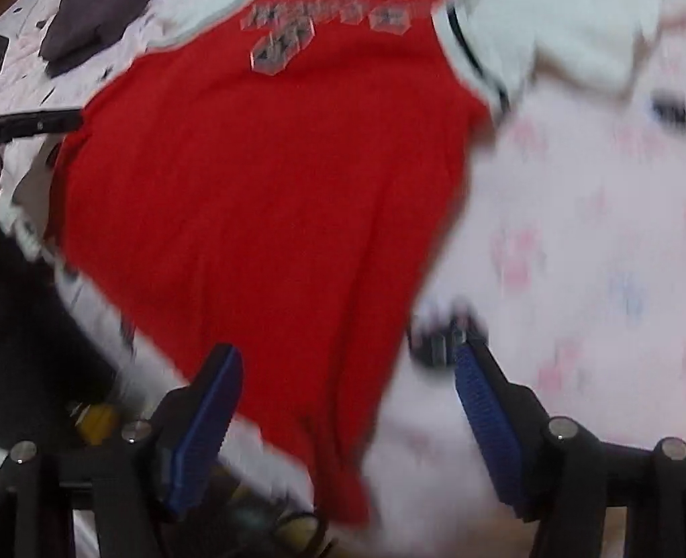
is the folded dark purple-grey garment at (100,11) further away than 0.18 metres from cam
Yes
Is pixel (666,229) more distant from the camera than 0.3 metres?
No
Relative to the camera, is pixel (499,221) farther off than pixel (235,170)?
No
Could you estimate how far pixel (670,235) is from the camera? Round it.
About 0.14 metres
